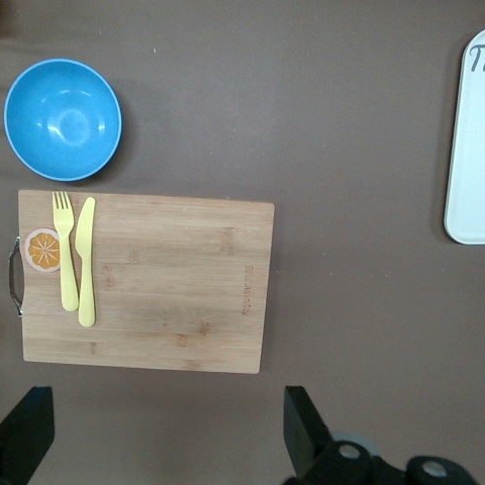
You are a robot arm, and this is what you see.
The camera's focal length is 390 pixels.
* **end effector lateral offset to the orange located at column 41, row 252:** left by 188 millimeters
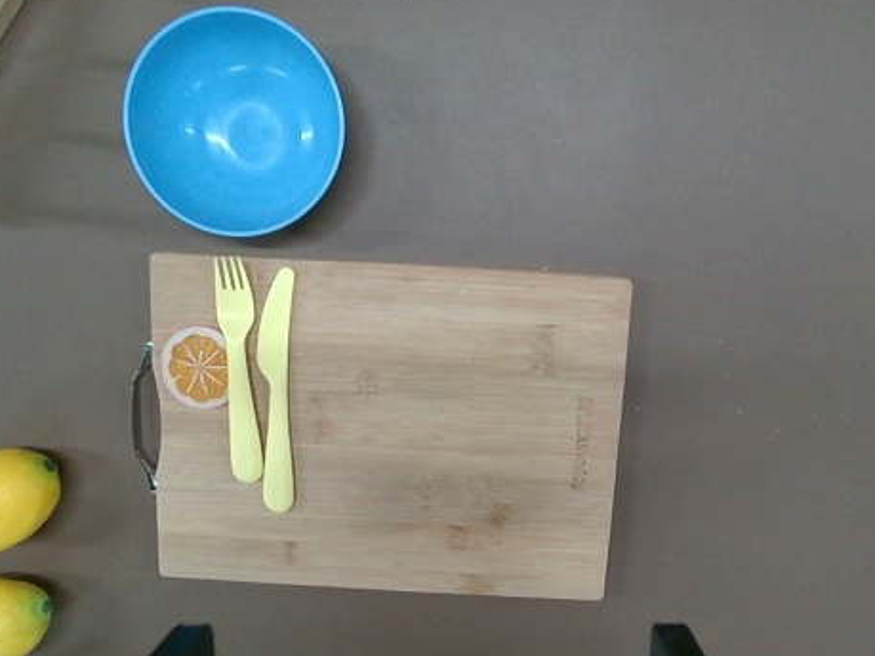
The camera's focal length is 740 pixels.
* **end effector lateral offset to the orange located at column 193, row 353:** left by 188 millimeters
